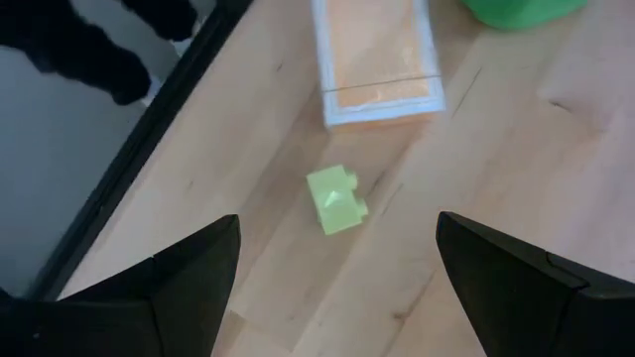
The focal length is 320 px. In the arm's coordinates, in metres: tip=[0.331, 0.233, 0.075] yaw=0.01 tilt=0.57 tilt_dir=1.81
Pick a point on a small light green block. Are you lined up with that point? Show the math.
Small light green block: at (342, 209)
Where the gripper would land: (354, 235)
Error right in the image ≈ -0.004 m
Error up in the image ≈ 0.012 m
Image right, in the arm's axes = (cos(yaw), sin(yaw)) = (cos(0.01), sin(0.01)) = (1.000, 0.010)
Image up, in the arm's axes = (-sin(yaw), cos(yaw)) = (-0.010, 1.000)
Move = error right × image right + error up × image up = -0.004 × (1.000, 0.010) + 0.012 × (-0.010, 1.000) = (-0.004, 0.012) m
Target = tip + move = (0.331, 0.233) + (-0.004, 0.012) = (0.327, 0.245) m
Distance to move = √((-0.004)² + 0.012²) = 0.013 m
Lined up (within 0.02 m)? 0.013 < 0.02, so yes
